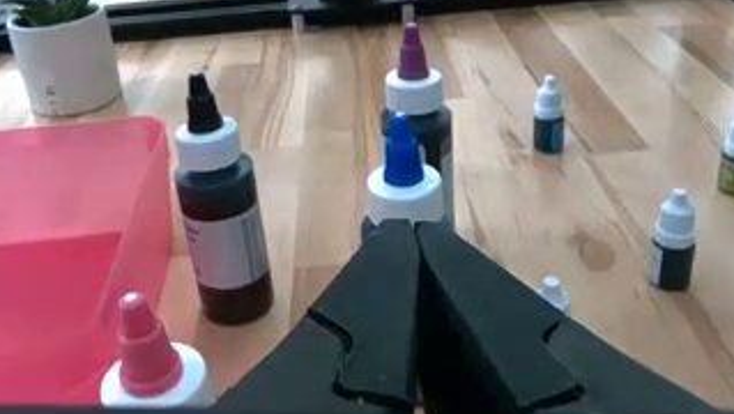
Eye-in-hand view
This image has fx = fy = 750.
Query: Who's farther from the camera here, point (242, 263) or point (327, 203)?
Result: point (327, 203)
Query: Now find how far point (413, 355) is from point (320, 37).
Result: ~656 mm
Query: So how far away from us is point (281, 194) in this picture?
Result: ~457 mm
